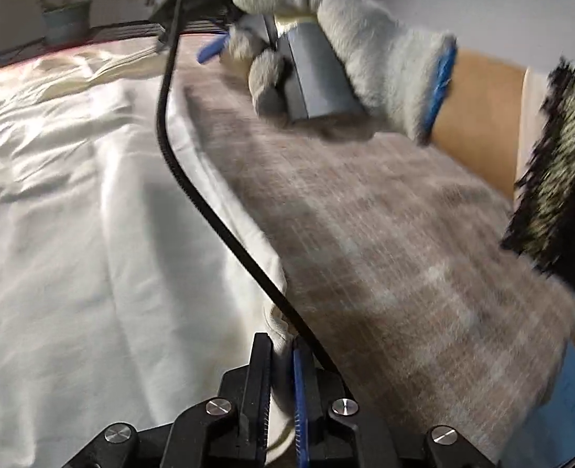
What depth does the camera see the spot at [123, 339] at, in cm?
13.5 centimetres

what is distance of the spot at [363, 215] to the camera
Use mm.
237 millimetres

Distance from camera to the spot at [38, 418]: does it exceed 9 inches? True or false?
False

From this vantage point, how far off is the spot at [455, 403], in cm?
15.0 centimetres

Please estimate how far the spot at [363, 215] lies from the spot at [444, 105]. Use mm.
120 millimetres

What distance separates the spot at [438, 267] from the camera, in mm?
222 millimetres

